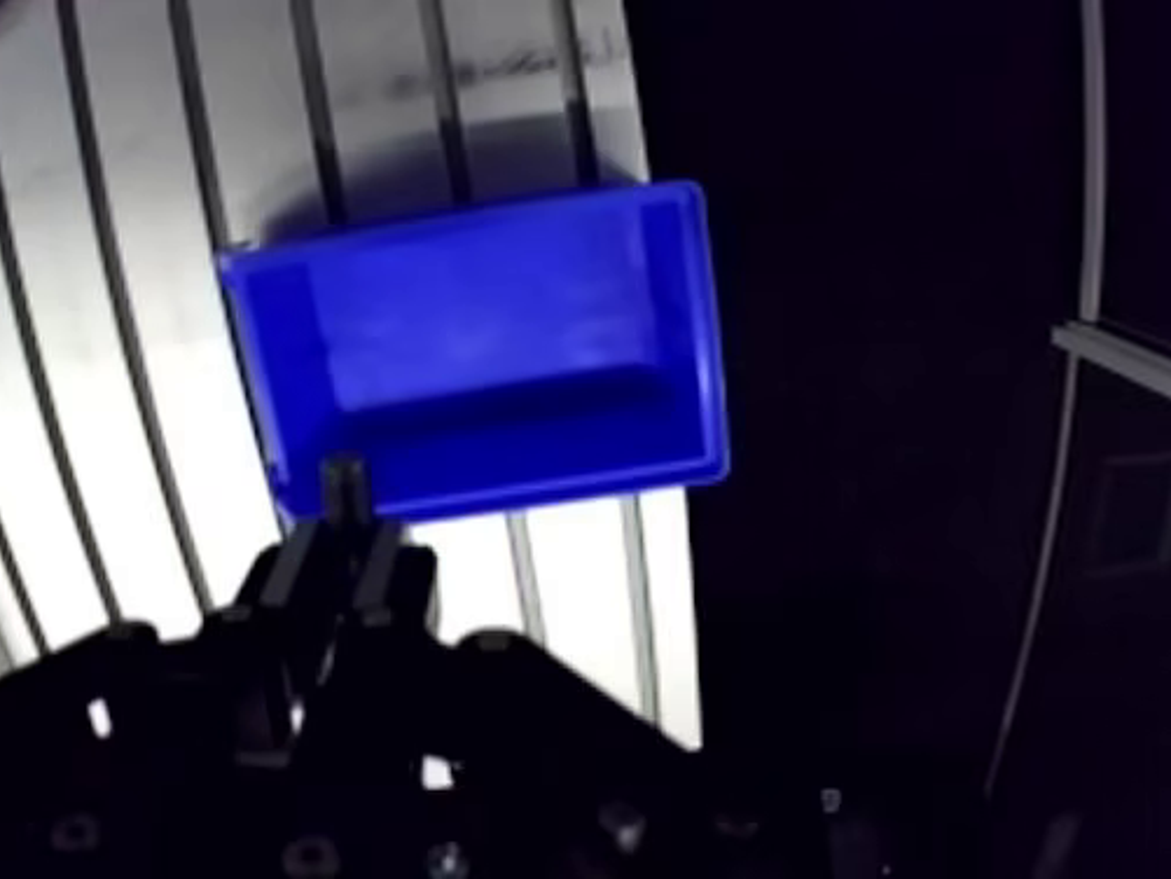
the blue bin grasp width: 4 inches.
